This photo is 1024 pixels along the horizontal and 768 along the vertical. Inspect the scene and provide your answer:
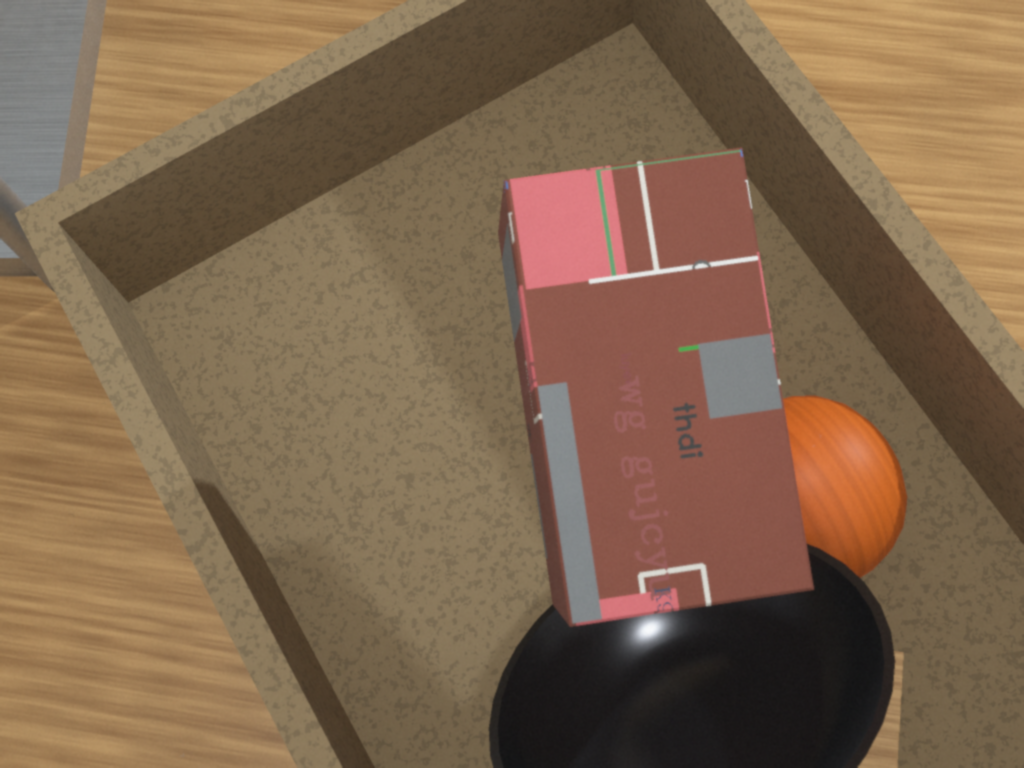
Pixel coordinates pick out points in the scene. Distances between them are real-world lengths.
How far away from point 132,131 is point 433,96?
0.134 meters

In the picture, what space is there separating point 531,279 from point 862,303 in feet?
0.596

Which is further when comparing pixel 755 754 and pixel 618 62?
pixel 618 62

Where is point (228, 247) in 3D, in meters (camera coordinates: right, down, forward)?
(-0.114, -0.055, 0.545)

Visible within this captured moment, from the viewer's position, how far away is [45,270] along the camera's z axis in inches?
18.39

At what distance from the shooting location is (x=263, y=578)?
18.49 inches

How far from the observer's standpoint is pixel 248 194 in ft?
1.710

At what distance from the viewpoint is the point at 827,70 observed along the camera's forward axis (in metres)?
0.555

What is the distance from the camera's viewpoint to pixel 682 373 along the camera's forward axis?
1.201 feet

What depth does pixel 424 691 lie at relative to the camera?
1.578 ft

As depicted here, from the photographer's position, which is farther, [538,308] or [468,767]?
[468,767]

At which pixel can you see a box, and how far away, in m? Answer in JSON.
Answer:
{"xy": [651, 388], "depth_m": 0.365}

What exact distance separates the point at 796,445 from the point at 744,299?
0.084m

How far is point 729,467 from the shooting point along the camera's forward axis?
0.364 meters

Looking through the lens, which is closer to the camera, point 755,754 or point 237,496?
point 755,754

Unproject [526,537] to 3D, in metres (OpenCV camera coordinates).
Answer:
(0.005, 0.056, 0.497)

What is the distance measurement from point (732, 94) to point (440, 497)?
7.31 inches

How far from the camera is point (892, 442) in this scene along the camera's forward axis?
498 millimetres
